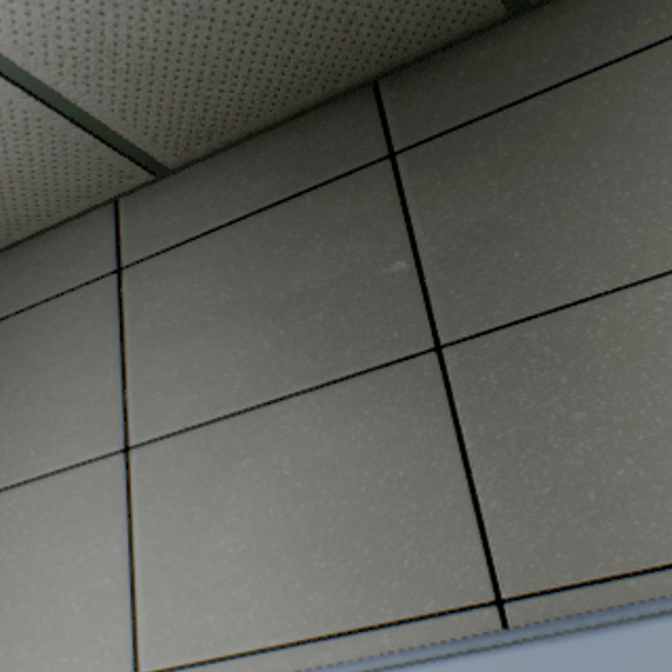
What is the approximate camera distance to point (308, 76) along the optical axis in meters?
1.57

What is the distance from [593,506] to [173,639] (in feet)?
3.02

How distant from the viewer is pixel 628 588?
1.12 meters

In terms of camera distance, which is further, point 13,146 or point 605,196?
point 13,146

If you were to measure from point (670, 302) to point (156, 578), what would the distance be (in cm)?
123

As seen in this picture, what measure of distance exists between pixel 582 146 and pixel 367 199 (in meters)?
0.50

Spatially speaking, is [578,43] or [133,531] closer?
[578,43]

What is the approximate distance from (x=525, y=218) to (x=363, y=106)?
532 mm

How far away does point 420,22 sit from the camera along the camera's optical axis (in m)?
1.45

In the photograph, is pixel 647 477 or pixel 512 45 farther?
pixel 512 45

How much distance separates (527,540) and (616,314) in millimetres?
448

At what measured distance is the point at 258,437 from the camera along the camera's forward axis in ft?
5.05

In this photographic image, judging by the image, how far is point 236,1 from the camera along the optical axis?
134 centimetres

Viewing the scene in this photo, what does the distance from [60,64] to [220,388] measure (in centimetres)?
78

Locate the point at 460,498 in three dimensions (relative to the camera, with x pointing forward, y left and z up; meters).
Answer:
(1.29, -0.24, -0.31)

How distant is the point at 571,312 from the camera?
1.27m

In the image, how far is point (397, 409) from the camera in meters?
1.40

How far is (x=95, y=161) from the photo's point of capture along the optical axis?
5.75 ft

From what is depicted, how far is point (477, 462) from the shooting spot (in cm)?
129

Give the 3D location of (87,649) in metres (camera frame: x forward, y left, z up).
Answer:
(1.61, 0.54, -0.69)

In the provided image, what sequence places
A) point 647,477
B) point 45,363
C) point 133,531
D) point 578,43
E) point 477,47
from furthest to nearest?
point 45,363 → point 133,531 → point 477,47 → point 578,43 → point 647,477

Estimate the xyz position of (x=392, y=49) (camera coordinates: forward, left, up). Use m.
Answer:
(1.52, -0.14, 0.67)

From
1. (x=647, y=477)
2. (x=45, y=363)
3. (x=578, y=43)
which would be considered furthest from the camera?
(x=45, y=363)
